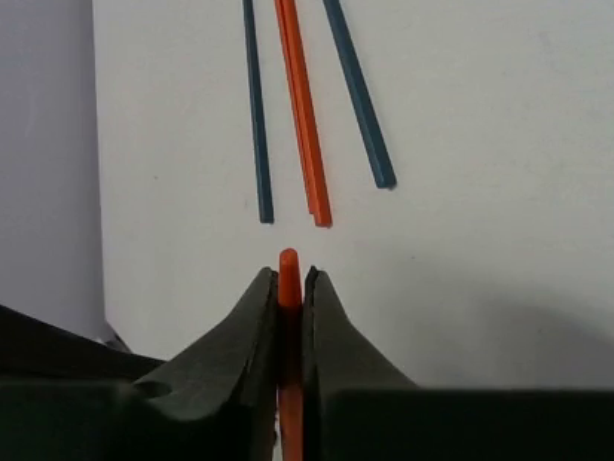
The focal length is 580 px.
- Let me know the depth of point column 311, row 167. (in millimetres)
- Approximately 296 millimetres
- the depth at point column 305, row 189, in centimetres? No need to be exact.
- Approximately 31 centimetres
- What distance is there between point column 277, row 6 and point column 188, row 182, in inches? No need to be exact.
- Approximately 8 inches
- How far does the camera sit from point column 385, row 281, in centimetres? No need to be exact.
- Approximately 26 centimetres
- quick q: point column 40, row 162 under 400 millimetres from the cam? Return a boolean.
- False
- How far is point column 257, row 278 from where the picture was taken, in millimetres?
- Approximately 136 millimetres
